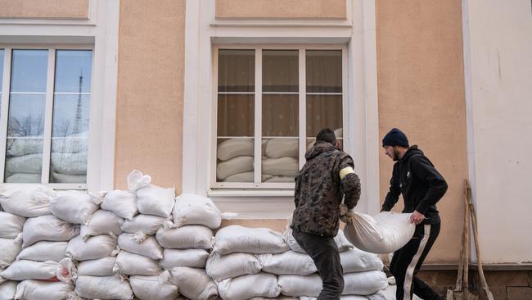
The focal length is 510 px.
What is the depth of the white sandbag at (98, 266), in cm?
499.2
